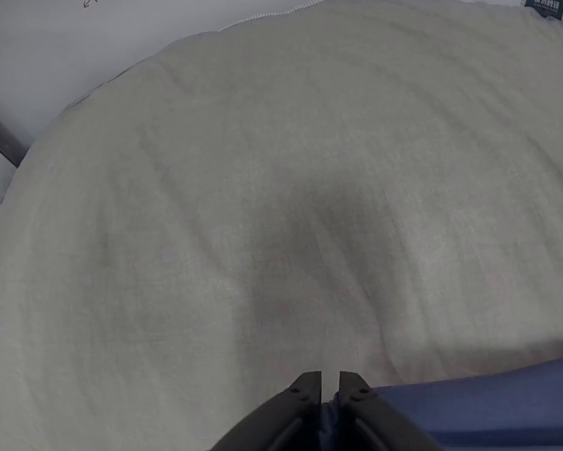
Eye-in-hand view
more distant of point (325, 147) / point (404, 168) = Point (325, 147)
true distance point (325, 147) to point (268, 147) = 2.1 in
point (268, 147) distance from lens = 10.0 in
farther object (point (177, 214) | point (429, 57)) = Point (429, 57)
